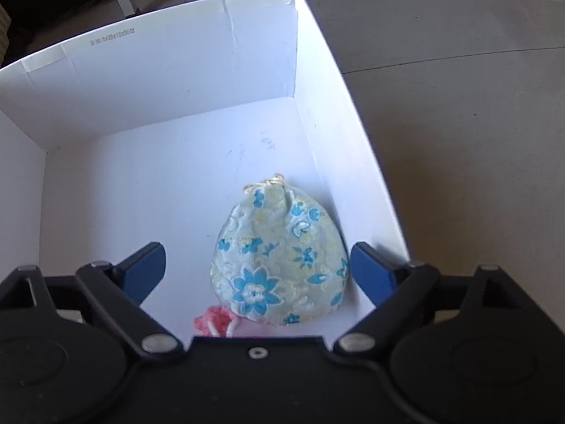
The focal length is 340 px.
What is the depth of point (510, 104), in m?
0.47
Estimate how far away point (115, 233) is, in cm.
25.2
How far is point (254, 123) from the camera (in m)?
0.29
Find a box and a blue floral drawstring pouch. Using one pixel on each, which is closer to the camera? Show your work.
Box: at (129, 134), depth: about 29.1 cm
Blue floral drawstring pouch: at (280, 267), depth: about 20.2 cm
Depths: 20.2 < 29.1
Closer: blue floral drawstring pouch
